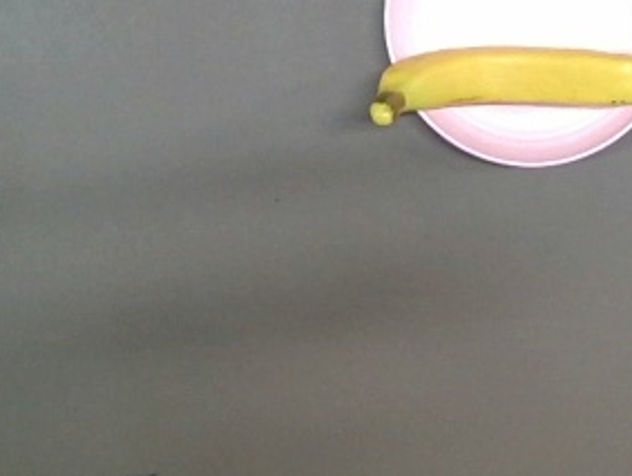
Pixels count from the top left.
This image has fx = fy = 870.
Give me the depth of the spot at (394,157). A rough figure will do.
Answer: About 61 cm.
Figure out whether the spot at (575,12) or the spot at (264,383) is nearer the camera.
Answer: Pretty sure it's the spot at (575,12).
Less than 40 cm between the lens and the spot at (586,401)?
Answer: No
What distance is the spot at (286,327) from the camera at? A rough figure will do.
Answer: The camera is 66 cm from the spot at (286,327).
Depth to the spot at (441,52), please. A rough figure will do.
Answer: About 57 cm.
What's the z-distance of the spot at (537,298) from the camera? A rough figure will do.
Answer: It's about 62 cm away.
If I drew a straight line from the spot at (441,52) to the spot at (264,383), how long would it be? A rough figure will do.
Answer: They're about 28 cm apart.
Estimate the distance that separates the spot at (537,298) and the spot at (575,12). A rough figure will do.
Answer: roughly 21 cm
